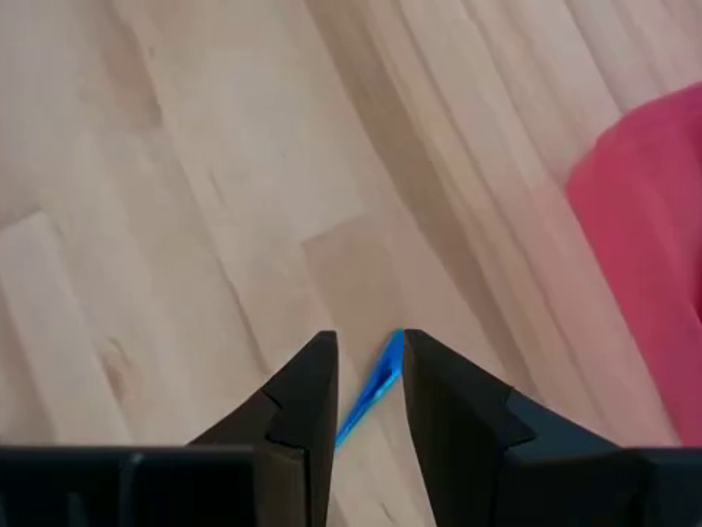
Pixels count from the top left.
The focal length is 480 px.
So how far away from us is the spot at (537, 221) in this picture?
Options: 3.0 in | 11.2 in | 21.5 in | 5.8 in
11.2 in
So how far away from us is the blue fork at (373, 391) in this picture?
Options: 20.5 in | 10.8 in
10.8 in
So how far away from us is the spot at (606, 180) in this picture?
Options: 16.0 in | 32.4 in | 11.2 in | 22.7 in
11.2 in
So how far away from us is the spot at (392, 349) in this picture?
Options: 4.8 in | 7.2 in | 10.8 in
10.8 in
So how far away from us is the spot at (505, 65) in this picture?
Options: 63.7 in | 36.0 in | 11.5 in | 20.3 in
11.5 in
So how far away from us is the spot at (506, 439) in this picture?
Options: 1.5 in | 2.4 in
2.4 in
